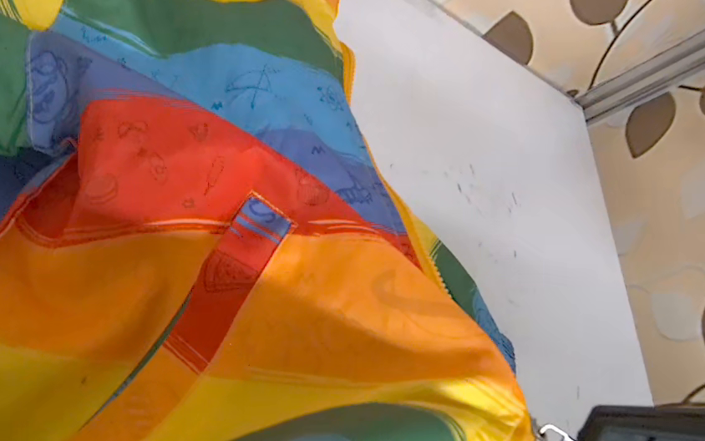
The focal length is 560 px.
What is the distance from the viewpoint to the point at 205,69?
32.8 cm

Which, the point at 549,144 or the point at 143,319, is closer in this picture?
the point at 143,319

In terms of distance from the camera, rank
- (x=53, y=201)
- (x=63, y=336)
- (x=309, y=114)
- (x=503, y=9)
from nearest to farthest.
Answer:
1. (x=63, y=336)
2. (x=53, y=201)
3. (x=309, y=114)
4. (x=503, y=9)

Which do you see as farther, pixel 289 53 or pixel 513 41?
pixel 513 41

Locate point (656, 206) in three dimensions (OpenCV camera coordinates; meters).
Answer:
(0.395, -0.014, 0.840)

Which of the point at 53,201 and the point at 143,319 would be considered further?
the point at 53,201

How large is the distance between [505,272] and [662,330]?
1.084 ft

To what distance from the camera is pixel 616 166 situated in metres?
0.891

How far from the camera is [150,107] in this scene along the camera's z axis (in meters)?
0.262

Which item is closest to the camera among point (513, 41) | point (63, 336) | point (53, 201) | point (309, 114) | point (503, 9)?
point (63, 336)

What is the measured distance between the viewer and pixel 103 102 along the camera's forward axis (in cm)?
25.6

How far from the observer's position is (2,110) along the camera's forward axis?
0.829 feet

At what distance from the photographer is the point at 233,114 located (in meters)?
0.323

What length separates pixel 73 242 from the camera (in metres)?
0.229

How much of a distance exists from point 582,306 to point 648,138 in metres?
0.317

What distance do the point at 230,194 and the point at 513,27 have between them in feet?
2.004

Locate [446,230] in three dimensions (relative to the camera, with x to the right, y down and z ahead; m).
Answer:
(0.080, 0.011, 0.536)

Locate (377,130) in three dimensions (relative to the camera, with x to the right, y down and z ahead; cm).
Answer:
(1.7, -7.3, 51.4)

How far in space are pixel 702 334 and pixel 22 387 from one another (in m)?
0.788

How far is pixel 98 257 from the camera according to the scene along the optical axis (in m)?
0.228

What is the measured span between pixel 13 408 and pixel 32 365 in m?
0.017

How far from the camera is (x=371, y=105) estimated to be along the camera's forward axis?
0.519 metres

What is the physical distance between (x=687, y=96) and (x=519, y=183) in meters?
0.335
